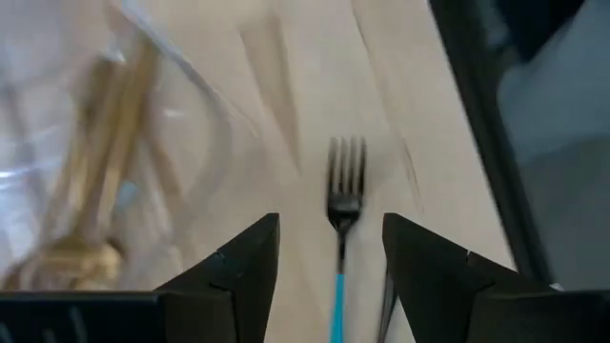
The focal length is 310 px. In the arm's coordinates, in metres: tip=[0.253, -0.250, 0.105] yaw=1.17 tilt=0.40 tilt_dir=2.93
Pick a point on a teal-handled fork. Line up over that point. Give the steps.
Teal-handled fork: at (344, 206)
Going straight down, the gripper lands at: (334, 206)
Error right in the image ≈ 0.008 m
Error up in the image ≈ 0.000 m
Image right, in the arm's axes = (cos(yaw), sin(yaw)) = (cos(1.17), sin(1.17)) = (0.390, 0.921)
Image up, in the arm's axes = (-sin(yaw), cos(yaw)) = (-0.921, 0.390)
Move = error right × image right + error up × image up = 0.008 × (0.390, 0.921) + 0.000 × (-0.921, 0.390) = (0.003, 0.007) m
New position = tip + move = (0.253, -0.250) + (0.003, 0.007) = (0.256, -0.243) m
Distance to move = √(0.003² + 0.007²) = 0.008 m
Lined up before moving (within 0.02 m)? 0.008 < 0.02, so yes
